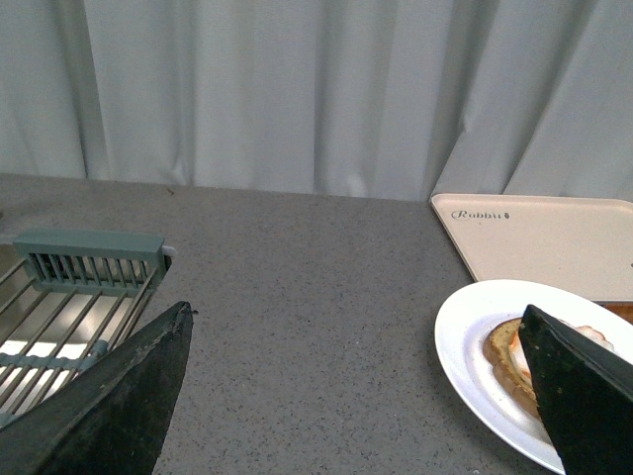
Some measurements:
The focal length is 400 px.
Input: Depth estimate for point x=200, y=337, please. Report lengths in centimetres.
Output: Approx. 40.0 centimetres
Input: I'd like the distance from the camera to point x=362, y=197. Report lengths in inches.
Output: Approx. 27.3 inches
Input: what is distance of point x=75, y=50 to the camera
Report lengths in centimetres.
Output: Approx. 58.1 centimetres
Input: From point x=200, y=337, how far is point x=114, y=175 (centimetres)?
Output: Approx. 42.0 centimetres
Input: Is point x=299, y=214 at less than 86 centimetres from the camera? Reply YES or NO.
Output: YES
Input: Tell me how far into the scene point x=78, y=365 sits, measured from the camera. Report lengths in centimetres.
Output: Approx. 39.9 centimetres
